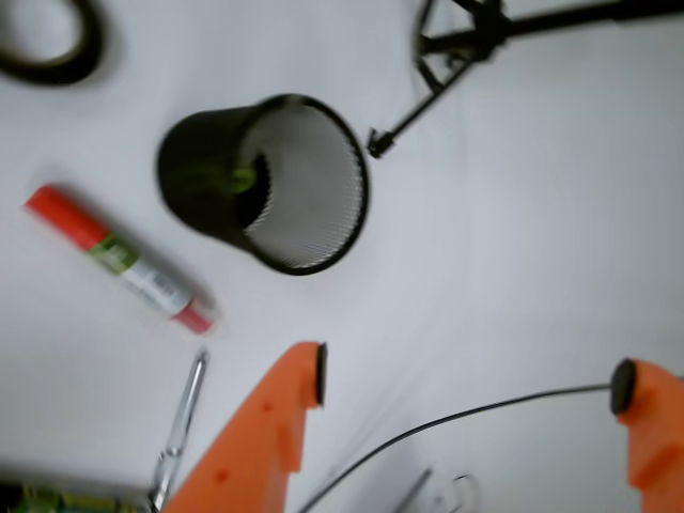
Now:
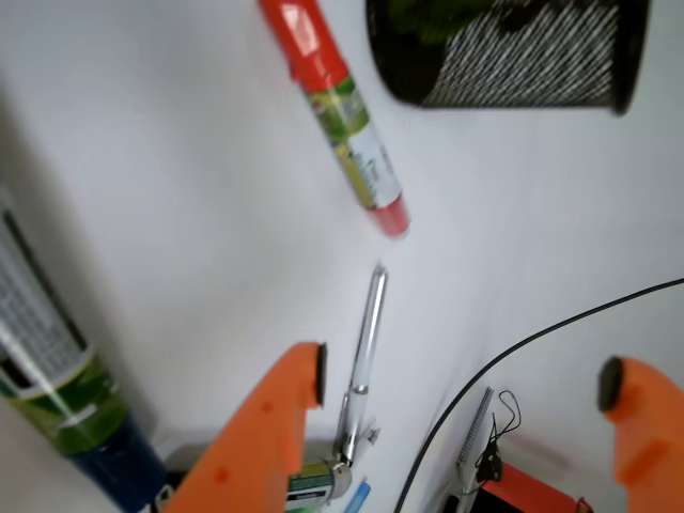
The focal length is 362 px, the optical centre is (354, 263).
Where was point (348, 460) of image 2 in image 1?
[157, 509]
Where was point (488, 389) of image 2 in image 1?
[429, 470]
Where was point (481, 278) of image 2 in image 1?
[383, 360]
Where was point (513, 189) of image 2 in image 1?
[428, 281]
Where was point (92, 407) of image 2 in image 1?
out of view
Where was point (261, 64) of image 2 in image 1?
[47, 232]
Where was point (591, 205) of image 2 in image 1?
[519, 301]
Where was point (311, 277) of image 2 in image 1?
[105, 362]
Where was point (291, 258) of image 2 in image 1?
[79, 349]
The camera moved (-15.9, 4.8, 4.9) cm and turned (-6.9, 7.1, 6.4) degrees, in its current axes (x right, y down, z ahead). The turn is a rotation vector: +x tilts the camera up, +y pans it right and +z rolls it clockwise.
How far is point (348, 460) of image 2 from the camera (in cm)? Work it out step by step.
In image 1: (157, 509)
Lens distortion: small
With the camera's turn undone = (157, 509) rotated by (6.9, -7.1, -6.4) degrees = (140, 486)
Disparity in x = 140 − 348 = -208 px
Pixels from centre = 140 − 354 = -214 px
Depth = (focal length × move right − pixels from centre × move ahead) / disparity = (362 × (-15.9) − (-214) × 4.9) / (-208) = (-5755.8 − (-1048.6)) / (-208) = -4707.2 / (-208) = 22.6 cm
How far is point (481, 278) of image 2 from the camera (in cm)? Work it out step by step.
In image 1: (383, 360)
Lens distortion: small
With the camera's turn undone = (383, 360) rotated by (6.9, -7.1, -6.4) degrees = (346, 313)
Disparity in x = 346 − 481 = -135 px
Pixels from centre = 346 − 354 = -8 px
Depth = (focal length × move right − pixels from centre × move ahead) / disparity = (362 × (-15.9) − (-8) × 4.9) / (-135) = (-5755.8 − (-39.2)) / (-135) = -5716.6 / (-135) = 42.3 cm
